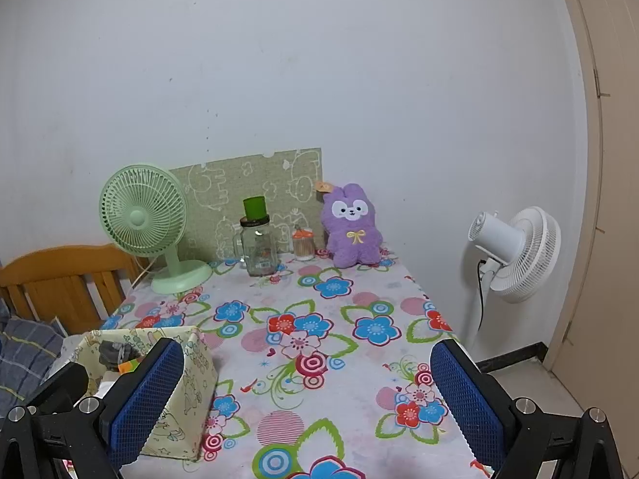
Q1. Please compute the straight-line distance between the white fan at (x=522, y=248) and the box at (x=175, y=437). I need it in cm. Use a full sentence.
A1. Measured in 3D, the distance from the white fan at (x=522, y=248) to the box at (x=175, y=437) is 85.6cm.

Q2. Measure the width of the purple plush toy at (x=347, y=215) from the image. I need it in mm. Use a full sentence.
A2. The width of the purple plush toy at (x=347, y=215) is 120mm.

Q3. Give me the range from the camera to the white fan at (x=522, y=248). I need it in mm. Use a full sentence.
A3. The distance from the camera to the white fan at (x=522, y=248) is 656mm.

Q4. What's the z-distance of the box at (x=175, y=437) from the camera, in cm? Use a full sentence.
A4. The box at (x=175, y=437) appears at a camera distance of 25.0cm.

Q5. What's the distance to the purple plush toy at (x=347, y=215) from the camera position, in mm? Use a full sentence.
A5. From where the picture was taken, the purple plush toy at (x=347, y=215) is about 720mm away.

